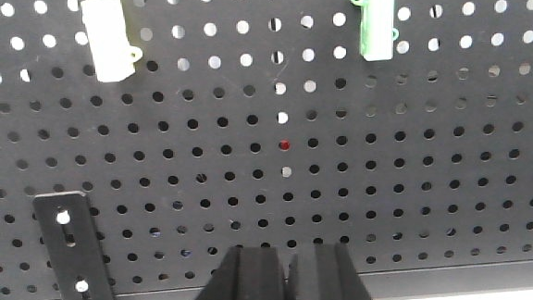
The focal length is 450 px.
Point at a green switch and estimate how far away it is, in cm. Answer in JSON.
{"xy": [377, 16], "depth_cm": 21.3}
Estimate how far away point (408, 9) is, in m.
0.232
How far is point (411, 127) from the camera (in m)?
0.256
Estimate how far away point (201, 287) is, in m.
0.291
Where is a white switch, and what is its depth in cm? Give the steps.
Location: (107, 37)
Edges: (88, 43), (127, 34)
Size in pixels = √((127 − 88)² + (43 − 34)²) = 40 px
Real size ≈ 1.8 cm
Depth = focal length × real size ÷ size in pixels = 450 × 1.8 ÷ 40 = 20.2 cm
